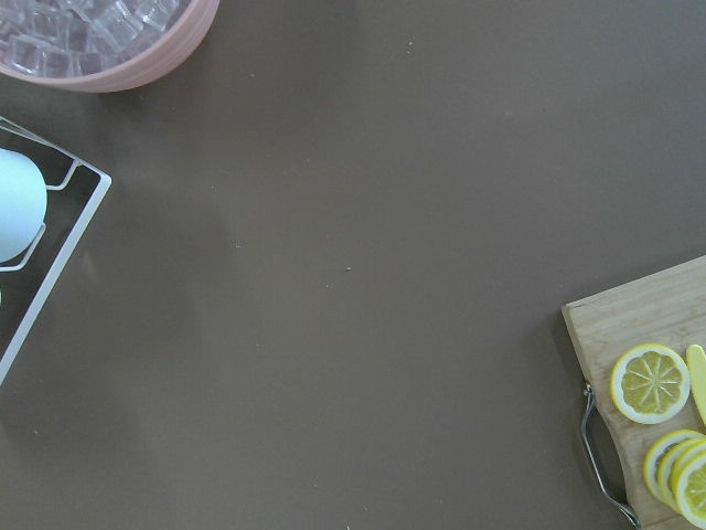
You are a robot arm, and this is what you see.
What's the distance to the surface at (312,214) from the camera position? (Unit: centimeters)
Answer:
around 40.6 centimeters
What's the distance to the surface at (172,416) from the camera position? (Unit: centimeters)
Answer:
around 40.9 centimeters
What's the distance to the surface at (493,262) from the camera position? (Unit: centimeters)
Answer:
around 40.0 centimeters
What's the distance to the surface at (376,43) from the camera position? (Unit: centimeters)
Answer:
around 40.5 centimeters
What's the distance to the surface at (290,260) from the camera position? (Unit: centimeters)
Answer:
around 40.6 centimeters
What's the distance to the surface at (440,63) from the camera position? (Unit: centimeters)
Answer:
around 40.3 centimeters
